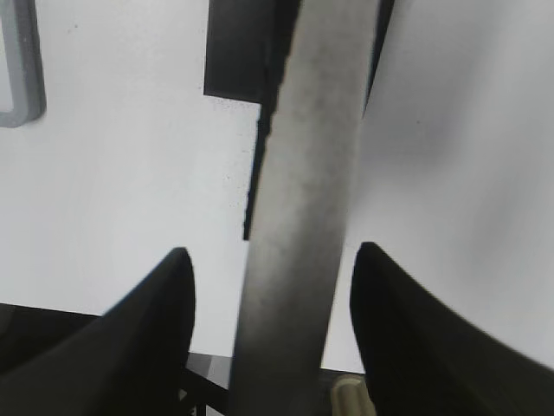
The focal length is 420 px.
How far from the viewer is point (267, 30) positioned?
7.60 inches

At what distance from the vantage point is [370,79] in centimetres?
20.4

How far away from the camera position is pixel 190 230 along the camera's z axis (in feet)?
0.82

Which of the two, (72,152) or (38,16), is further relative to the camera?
(72,152)

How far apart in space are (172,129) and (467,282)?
0.20 metres

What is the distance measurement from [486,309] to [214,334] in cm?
18.3

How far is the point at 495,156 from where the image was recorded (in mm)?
226

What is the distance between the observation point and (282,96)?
7.3 centimetres

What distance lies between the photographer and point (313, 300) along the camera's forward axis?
85mm

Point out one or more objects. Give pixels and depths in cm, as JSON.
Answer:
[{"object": "knife blade", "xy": [303, 199], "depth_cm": 7.6}]

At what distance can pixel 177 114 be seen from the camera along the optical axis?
0.22 m

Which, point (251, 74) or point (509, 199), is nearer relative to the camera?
point (251, 74)

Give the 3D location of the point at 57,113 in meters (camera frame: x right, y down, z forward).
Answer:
(-0.112, -0.039, 0.216)

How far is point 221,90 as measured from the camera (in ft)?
0.68

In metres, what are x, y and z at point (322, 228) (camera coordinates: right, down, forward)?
(0.008, 0.007, 0.078)

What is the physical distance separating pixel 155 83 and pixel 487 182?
182mm

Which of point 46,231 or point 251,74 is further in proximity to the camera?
point 46,231

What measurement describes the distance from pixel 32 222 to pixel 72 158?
0.05 m
